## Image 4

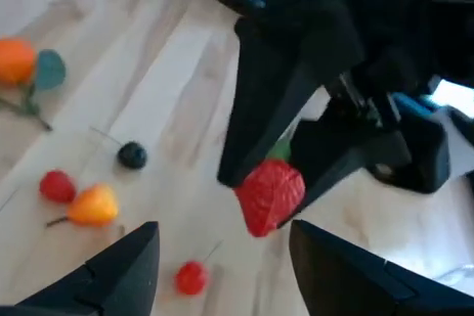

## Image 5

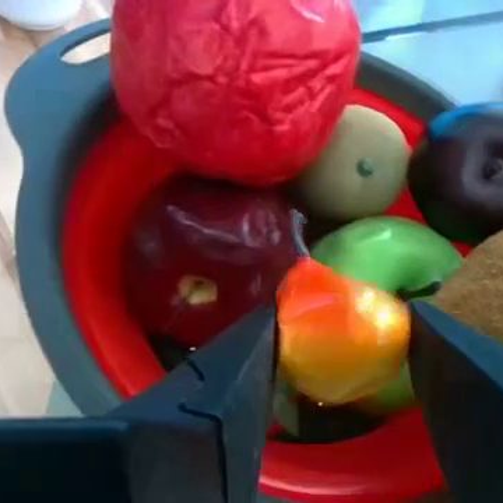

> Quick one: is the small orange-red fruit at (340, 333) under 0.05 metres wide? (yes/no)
yes
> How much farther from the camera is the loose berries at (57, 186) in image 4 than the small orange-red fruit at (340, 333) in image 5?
0.146 metres
